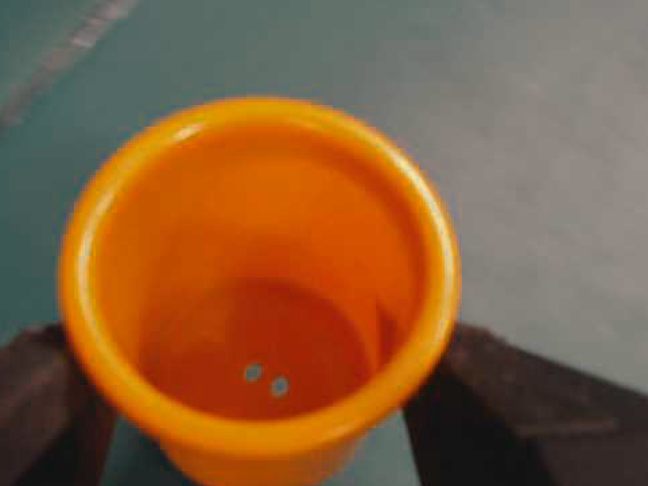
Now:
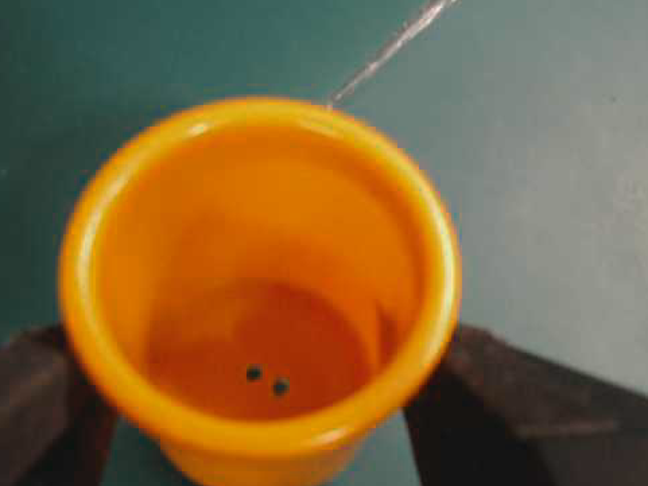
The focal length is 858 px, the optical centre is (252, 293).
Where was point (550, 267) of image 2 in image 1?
hidden
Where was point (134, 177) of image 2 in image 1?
moved
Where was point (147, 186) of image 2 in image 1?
moved
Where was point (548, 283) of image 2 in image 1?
hidden
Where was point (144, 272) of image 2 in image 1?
moved
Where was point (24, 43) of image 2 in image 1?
out of view
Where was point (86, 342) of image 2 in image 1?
moved
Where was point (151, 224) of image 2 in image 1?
moved
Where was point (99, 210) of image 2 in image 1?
moved
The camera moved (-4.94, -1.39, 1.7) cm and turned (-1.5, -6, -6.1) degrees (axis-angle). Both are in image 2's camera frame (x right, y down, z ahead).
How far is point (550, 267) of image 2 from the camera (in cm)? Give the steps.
Same point in image 1: hidden, so can't triangulate
Depth ≈ 18.2 cm
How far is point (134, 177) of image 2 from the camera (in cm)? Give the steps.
Same point in image 1: it moved, so can't triangulate
Depth ≈ 12.6 cm
